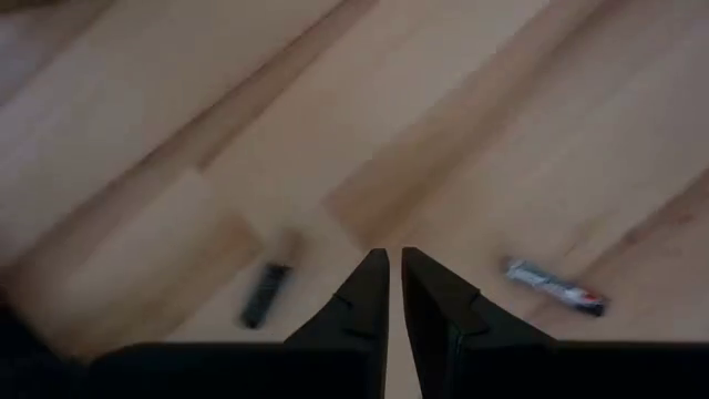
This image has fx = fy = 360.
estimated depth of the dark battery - 0.152 metres.
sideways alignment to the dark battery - Left 0.050 metres.
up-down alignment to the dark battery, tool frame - Down 0.033 metres.
